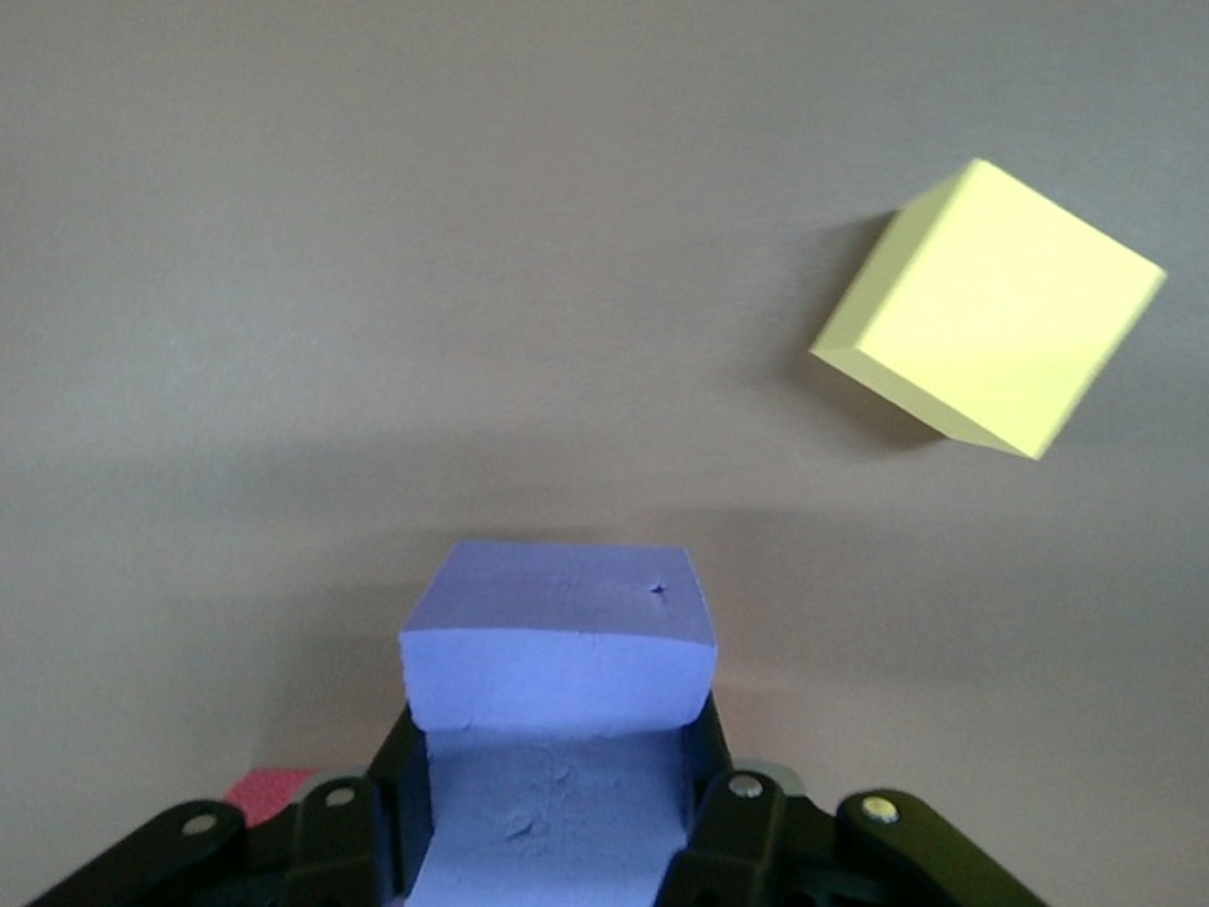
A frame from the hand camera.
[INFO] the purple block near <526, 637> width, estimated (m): 0.058
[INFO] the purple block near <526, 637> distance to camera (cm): 13.5
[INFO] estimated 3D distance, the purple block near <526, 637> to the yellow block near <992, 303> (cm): 15.7
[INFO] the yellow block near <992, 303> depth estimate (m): 0.200
